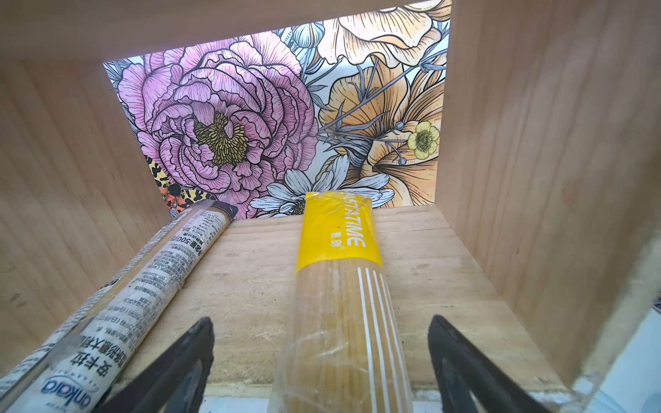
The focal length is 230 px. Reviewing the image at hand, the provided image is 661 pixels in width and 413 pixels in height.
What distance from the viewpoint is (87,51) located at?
0.674 ft

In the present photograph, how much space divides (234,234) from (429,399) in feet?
0.82

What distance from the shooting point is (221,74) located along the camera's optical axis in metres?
0.39

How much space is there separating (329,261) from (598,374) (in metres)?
0.15

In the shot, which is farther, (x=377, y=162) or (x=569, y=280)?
(x=377, y=162)

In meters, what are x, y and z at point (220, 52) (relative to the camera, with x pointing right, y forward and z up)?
(-0.167, 0.379, 0.224)

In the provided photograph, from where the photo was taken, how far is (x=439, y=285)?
191mm

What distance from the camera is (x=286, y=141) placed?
0.44 metres

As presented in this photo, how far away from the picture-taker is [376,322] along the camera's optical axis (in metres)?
0.13

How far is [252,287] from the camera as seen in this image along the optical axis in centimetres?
21.7

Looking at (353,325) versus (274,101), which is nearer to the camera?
(353,325)

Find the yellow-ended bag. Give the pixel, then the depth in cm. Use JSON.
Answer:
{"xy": [336, 243], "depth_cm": 20.1}

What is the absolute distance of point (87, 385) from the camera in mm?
137

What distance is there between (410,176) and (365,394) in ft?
1.37

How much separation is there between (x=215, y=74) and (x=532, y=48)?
1.359 ft

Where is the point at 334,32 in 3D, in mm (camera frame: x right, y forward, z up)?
(19, 370, 248)

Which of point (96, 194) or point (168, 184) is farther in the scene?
point (168, 184)

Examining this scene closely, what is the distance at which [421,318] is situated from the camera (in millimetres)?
169
